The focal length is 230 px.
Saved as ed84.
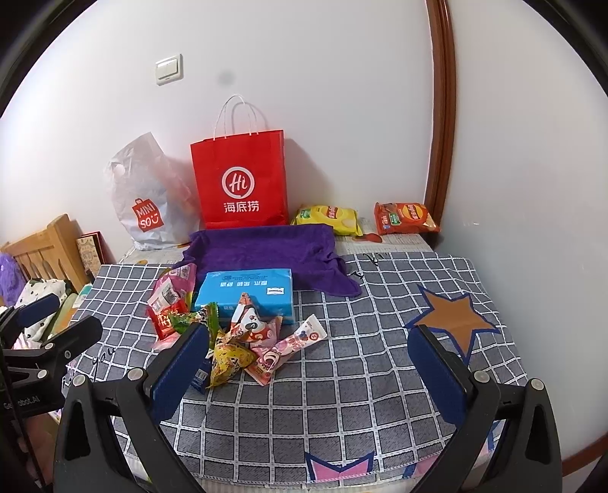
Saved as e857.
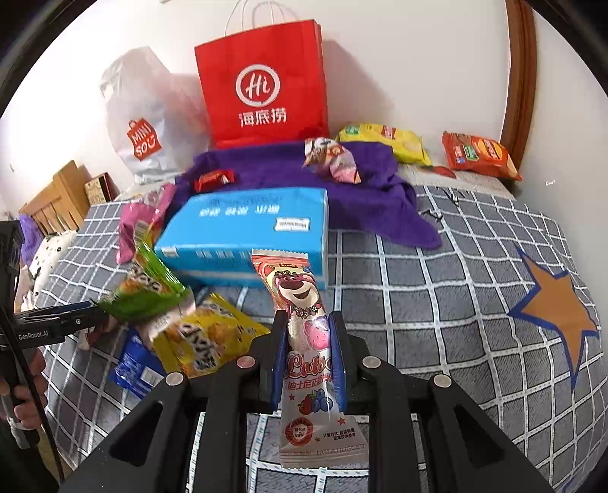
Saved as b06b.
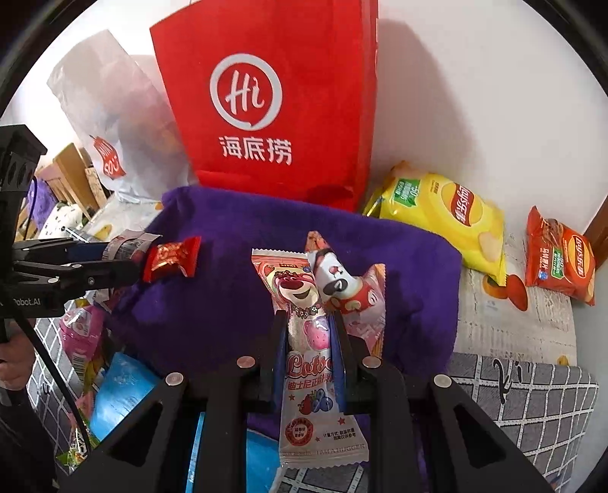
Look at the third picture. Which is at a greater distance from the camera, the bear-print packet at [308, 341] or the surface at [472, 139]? The surface at [472, 139] is the more distant one.
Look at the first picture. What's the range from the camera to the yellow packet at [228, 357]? About 26.3 cm from the camera.
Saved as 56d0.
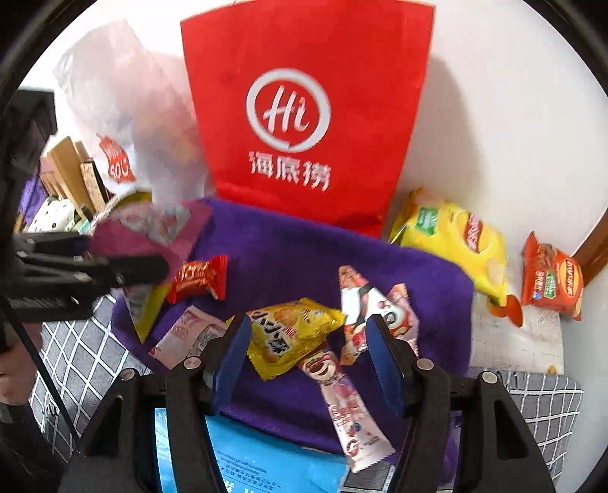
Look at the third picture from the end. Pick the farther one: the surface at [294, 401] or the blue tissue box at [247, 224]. The blue tissue box at [247, 224] is farther.
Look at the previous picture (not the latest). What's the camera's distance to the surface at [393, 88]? It's about 21.4 cm away.
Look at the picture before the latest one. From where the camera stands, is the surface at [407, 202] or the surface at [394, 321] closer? The nearer one is the surface at [394, 321].
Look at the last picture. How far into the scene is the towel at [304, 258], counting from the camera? About 26.4 cm.
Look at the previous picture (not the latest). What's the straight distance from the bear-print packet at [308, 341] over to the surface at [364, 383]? About 3.7 cm.
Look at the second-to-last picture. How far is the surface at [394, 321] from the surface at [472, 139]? I get 25.2 cm.
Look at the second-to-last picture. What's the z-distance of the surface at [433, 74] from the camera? It's 17.9 cm away.
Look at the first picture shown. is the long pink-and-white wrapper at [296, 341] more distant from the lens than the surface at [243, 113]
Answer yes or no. No.
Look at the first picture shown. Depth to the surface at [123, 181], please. Close to 43.2 cm.
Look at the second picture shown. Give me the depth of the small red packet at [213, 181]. 33.4 cm.
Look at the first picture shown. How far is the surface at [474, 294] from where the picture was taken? Estimated at 41.5 cm.
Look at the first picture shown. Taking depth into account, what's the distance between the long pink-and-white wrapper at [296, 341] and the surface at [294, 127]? Close to 54.4 cm.
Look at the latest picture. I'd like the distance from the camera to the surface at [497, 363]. 18.3 cm, roughly.
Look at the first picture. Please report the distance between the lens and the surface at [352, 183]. The depth is 67.4 cm.
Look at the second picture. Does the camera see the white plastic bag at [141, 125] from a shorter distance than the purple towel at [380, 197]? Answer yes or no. No.
